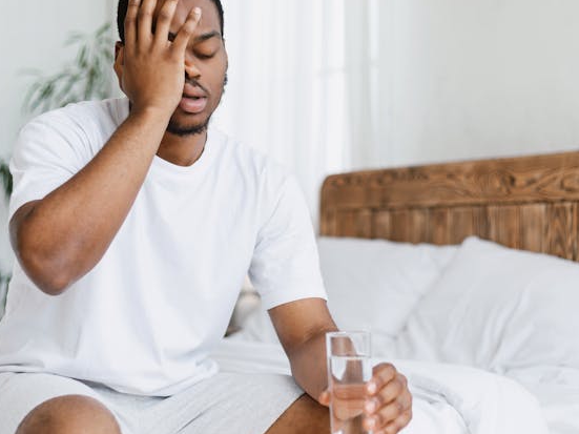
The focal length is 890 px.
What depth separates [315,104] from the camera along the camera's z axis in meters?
3.45

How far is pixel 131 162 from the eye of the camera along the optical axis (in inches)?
48.1

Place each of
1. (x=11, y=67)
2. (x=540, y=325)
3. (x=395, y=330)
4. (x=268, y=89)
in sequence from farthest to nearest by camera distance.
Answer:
(x=11, y=67) > (x=268, y=89) > (x=395, y=330) > (x=540, y=325)

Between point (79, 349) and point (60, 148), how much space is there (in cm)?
30

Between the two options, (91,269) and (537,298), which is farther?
(537,298)

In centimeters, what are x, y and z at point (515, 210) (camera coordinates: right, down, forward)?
(66, -2, 262)

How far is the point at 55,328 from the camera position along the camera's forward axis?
4.23 feet

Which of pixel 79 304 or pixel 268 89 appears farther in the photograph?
pixel 268 89

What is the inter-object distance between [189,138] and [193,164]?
44mm

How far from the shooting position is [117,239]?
1.34 m

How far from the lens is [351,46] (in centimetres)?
328

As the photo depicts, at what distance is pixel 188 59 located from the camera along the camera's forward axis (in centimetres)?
143

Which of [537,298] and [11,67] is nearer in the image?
[537,298]

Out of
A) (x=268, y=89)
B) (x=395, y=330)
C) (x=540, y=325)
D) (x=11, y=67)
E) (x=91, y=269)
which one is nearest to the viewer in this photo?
(x=91, y=269)

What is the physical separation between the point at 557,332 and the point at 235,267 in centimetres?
104

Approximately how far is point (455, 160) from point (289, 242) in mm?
1635

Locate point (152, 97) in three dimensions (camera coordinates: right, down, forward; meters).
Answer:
(-0.20, -0.18, 1.31)

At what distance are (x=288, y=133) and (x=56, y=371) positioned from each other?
234cm

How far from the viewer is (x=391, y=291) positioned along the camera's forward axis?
2.68m

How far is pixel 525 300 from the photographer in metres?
2.27

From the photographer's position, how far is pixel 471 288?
244 cm

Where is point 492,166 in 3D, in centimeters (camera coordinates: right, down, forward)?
(61, -15, 270)

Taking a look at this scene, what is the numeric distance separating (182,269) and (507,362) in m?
1.11
